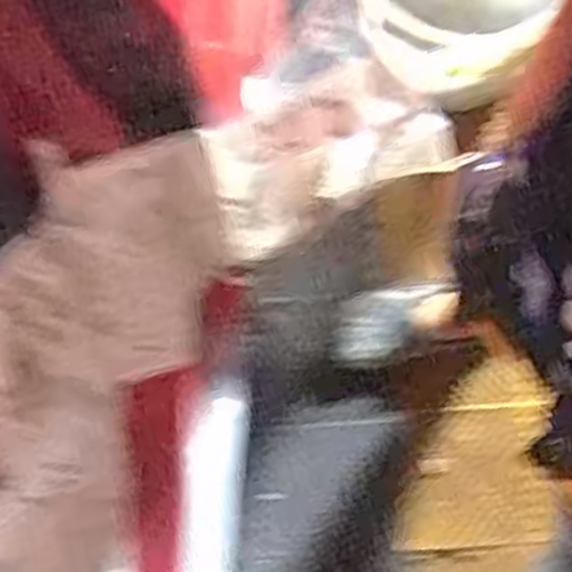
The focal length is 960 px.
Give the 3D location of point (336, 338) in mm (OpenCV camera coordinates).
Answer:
(71, 75, 1367)

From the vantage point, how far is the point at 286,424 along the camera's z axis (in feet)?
4.598

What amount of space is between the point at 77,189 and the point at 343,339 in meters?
0.715

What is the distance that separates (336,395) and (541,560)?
36.8cm

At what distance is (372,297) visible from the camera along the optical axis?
4.590ft

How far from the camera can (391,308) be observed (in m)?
1.373

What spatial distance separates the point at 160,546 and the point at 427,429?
1.593 ft

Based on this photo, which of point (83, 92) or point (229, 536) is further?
point (229, 536)

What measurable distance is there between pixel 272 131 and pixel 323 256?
0.726m

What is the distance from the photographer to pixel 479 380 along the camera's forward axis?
1381mm

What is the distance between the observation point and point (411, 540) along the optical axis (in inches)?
54.12

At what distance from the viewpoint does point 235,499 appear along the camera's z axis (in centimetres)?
113.9

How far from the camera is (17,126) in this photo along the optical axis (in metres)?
0.643

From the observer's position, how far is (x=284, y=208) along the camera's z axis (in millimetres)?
852

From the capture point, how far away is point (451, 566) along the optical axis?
1.359 metres

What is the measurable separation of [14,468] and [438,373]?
28.50 inches

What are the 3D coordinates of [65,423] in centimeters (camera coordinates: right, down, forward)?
(-19.2, 12.0, 85.1)

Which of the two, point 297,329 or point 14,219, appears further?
point 297,329

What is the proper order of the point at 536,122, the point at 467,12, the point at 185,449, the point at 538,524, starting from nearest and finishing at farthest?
the point at 536,122 < the point at 185,449 < the point at 538,524 < the point at 467,12

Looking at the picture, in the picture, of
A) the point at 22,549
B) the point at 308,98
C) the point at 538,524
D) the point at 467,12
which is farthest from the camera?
the point at 467,12

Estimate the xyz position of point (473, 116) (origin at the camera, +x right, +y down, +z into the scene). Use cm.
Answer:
(28.5, -25.7, 144.8)

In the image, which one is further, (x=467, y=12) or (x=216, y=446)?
(x=467, y=12)

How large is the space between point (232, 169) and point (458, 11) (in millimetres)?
996
